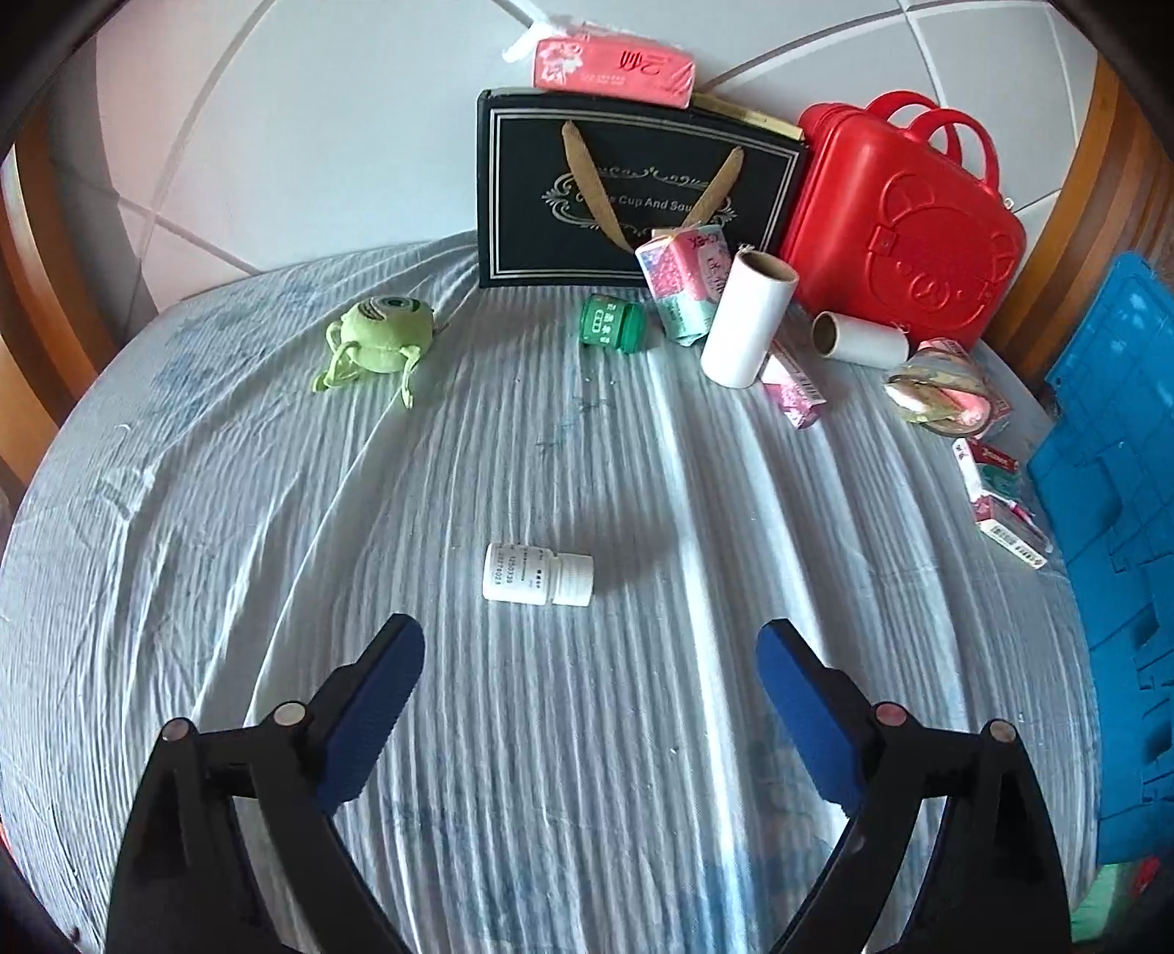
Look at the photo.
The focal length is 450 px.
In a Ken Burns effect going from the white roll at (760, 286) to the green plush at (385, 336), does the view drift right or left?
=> Left.
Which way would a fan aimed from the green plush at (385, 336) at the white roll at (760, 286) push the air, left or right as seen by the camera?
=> Right.
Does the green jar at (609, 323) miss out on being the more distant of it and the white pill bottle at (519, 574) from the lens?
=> No.
